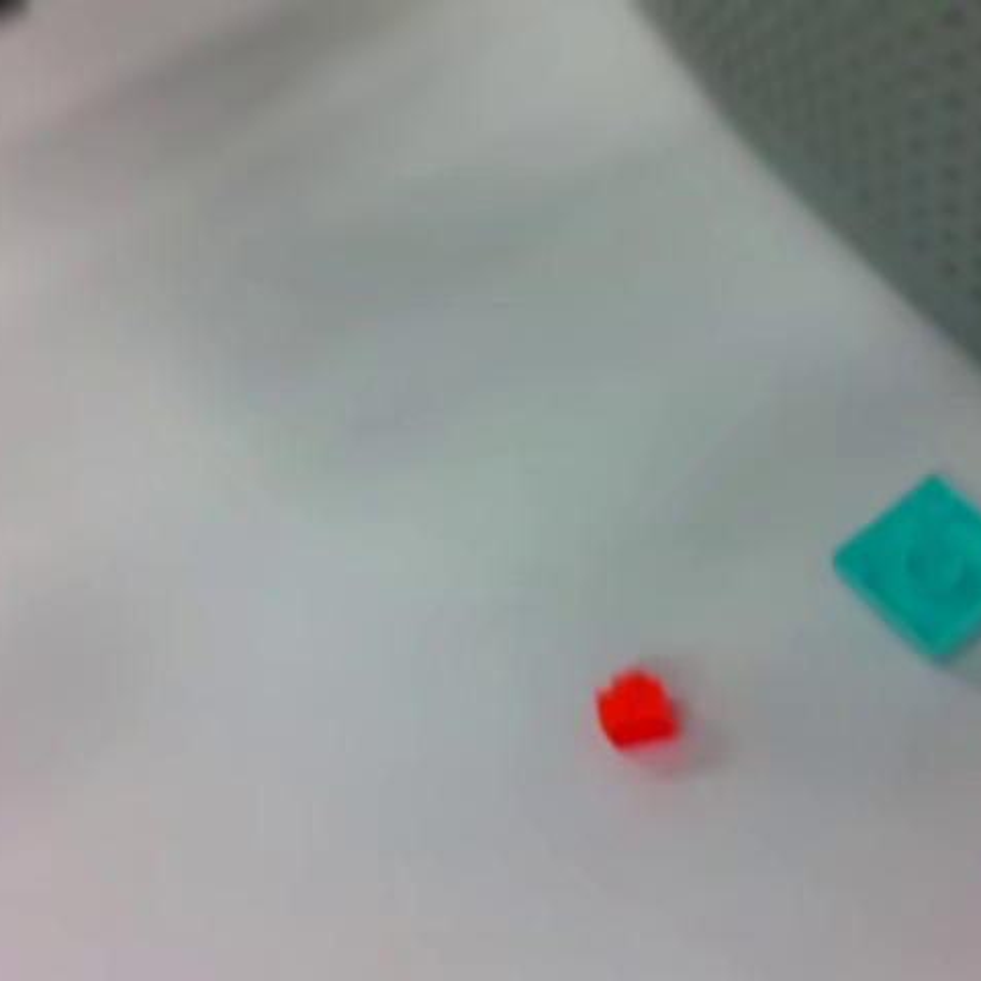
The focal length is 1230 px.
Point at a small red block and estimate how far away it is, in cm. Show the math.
Location: (638, 714)
Endpoints: (627, 672), (644, 742)
Size in pixels = √((644 - 627)² + (742 - 672)²) = 72 px
Physical size ≈ 1.7 cm
Depth = focal length · physical size / size in pixels = 1230 · 1.7 / 72 = 29.0 cm
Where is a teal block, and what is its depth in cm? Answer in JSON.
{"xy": [932, 563], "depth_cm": 29.3}
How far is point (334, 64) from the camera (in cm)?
49.3
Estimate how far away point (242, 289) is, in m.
0.428
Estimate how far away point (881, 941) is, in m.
0.262
